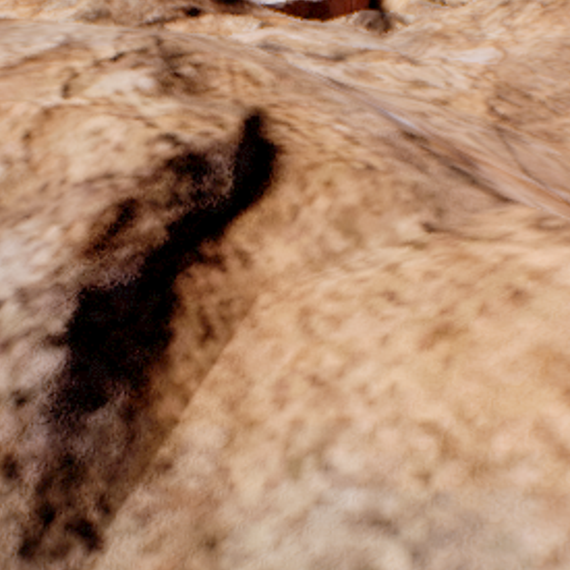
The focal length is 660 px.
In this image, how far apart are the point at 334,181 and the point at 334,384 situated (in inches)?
72.8

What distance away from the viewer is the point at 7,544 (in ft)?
11.3

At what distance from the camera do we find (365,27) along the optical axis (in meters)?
18.0

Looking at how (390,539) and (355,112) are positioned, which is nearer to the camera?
(390,539)

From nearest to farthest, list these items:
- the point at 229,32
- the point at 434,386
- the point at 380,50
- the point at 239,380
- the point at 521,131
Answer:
the point at 434,386, the point at 239,380, the point at 521,131, the point at 380,50, the point at 229,32

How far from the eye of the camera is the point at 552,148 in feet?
28.0

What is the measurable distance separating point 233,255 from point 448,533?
2.38m

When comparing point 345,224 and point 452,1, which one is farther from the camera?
point 452,1

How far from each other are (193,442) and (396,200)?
7.94 ft

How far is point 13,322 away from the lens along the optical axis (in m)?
4.14

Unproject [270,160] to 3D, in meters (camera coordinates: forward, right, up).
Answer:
(5.17, -0.12, 0.97)

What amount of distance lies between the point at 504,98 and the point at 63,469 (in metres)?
8.71

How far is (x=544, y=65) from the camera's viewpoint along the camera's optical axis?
36.5ft

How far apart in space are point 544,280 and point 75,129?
3.71 m

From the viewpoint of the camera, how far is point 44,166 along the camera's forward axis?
5060 millimetres

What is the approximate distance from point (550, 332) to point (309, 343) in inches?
54.6

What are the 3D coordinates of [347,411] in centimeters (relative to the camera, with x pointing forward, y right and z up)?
(377, 34, -72)

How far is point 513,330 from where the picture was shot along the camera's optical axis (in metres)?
3.71

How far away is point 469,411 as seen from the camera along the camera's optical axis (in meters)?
3.48

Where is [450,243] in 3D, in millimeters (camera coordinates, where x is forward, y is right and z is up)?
(4627, 1133, 287)

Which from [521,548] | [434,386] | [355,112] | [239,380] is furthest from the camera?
[355,112]

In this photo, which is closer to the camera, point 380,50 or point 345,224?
point 345,224

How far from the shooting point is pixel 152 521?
3662 mm
